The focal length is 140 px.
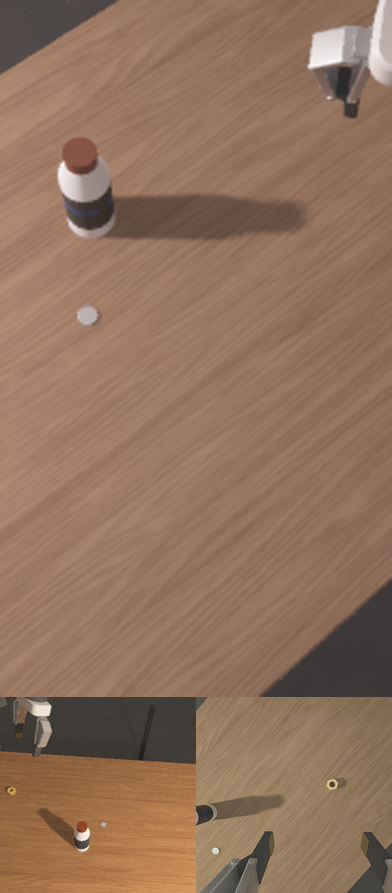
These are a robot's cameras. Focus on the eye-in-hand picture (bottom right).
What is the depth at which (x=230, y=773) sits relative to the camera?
15.02 inches

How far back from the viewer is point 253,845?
15.09 inches

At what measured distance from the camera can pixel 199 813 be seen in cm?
33.0

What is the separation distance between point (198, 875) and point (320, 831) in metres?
0.354

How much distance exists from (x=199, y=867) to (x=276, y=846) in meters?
0.215

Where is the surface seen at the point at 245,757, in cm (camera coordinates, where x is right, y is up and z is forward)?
(-12.8, 10.0, 37.7)

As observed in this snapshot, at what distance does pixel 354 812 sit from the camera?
1.176 feet

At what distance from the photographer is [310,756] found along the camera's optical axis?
1.190ft

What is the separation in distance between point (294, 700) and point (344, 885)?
516 millimetres

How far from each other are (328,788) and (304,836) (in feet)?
0.478

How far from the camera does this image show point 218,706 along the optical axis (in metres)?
0.378

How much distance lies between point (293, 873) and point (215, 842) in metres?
0.227

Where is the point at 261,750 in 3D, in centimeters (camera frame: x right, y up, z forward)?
(-8.4, 11.8, 37.3)

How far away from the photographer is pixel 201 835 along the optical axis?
39.4cm

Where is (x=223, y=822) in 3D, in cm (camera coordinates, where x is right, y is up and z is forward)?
(-18.6, -7.5, 38.8)

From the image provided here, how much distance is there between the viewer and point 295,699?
36.1 centimetres

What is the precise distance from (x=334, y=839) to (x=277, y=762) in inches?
10.22

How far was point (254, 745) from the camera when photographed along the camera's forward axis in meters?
0.374
